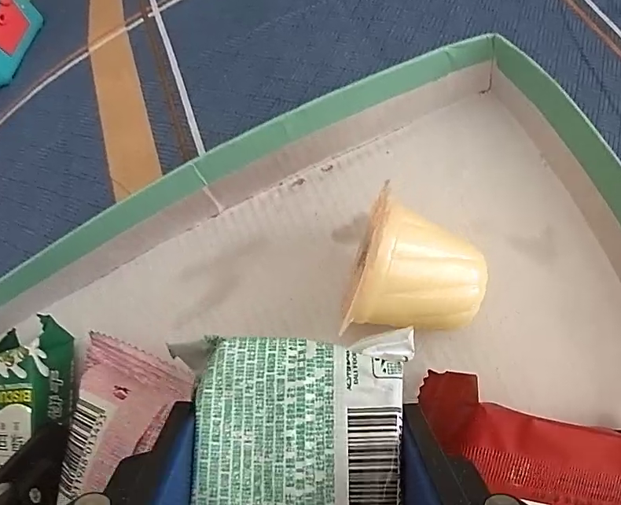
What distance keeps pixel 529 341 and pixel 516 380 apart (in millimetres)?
13

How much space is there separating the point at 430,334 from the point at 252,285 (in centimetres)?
6.5

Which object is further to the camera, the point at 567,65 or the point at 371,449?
the point at 567,65

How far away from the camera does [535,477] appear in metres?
0.104

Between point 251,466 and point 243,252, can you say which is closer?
point 251,466

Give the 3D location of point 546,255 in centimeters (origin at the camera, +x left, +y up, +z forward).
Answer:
(-8.1, 0.0, 15.1)

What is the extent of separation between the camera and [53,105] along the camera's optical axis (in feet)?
0.799

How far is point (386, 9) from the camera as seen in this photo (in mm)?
208

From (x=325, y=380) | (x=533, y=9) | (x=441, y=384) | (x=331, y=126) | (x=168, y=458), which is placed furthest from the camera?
(x=533, y=9)

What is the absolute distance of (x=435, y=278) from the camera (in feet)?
0.420

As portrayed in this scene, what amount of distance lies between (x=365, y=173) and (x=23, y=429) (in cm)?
15.9

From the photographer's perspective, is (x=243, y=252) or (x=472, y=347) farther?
(x=243, y=252)

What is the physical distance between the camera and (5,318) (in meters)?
0.189

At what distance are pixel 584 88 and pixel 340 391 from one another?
16.0 centimetres

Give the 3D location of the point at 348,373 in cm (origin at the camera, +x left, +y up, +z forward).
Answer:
(-1.0, -3.0, 11.6)

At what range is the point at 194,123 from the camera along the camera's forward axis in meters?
0.210

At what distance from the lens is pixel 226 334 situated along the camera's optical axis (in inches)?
6.65

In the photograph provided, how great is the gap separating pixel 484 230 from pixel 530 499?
9.0 cm

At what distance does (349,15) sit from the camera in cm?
21.1

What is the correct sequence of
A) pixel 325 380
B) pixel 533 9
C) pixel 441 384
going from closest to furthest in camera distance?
1. pixel 325 380
2. pixel 441 384
3. pixel 533 9

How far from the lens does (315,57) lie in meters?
0.206

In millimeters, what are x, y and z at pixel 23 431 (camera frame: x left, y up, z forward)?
(104, -63, 144)

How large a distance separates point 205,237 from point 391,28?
0.413 feet
